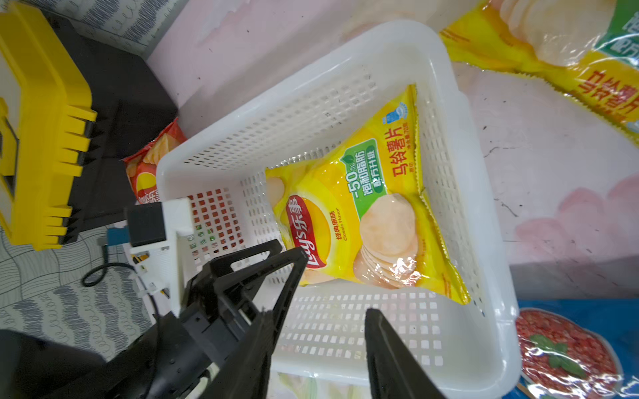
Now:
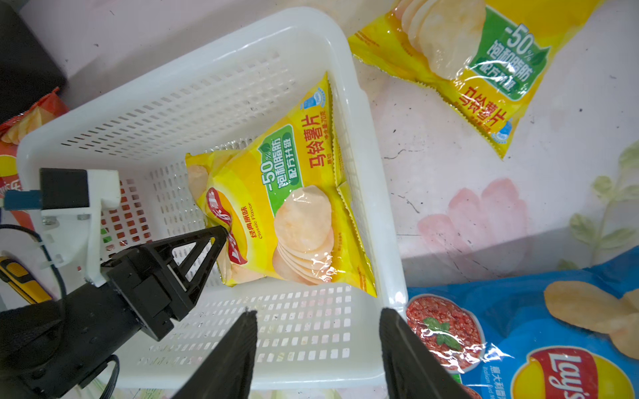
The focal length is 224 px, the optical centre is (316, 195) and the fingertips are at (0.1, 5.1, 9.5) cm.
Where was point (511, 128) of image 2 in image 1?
out of view
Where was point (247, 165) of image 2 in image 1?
[332, 175]
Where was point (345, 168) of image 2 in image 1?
[427, 176]
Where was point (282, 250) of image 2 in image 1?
[365, 253]
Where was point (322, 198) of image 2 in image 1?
[406, 205]
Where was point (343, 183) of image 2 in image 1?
[423, 191]
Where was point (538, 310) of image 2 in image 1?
out of view
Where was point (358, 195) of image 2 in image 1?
[445, 202]
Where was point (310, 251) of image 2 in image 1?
[393, 254]
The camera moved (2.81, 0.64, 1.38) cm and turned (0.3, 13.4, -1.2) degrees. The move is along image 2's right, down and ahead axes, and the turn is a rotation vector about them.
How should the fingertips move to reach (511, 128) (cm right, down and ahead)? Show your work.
Same point in image 1: out of view, so can't triangulate
Depth by eye ≈ 18.4 cm
Right of the camera ≈ 16.1 cm
Down from the camera ≈ -5.1 cm
Offset = (right, down, depth) - fingertips = (16.1, -5.1, 18.4) - (0.1, 5.1, 9.5) = (16.0, -10.2, 8.9) cm
Between the fingers? no
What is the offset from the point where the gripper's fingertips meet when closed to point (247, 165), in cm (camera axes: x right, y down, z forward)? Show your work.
Same point in image 1: (332, 175)
Lens distortion: small
With the camera's turn undone = (332, 175) rotated by (-0.3, -13.4, 1.2) degrees = (280, 176)
Parallax in x = 280 - 247 = 33 px
Pixels from centre = 280 - 316 = -36 px
Depth = (focal length * move right - pixels from centre * move ahead) / parallax = (224 * 2.81 - (-36) * 1.38) / 33 = (629.44 - (-49.68)) / 33 = 679.12 / 33 = 20.6 cm
Right of the camera ≈ -6.3 cm
Down from the camera ≈ -2.5 cm
Offset = (right, down, depth) - fingertips = (-6.3, -2.5, 20.6) - (0.1, 5.1, 9.5) = (-6.4, -7.6, 11.1) cm
Between the fingers? no
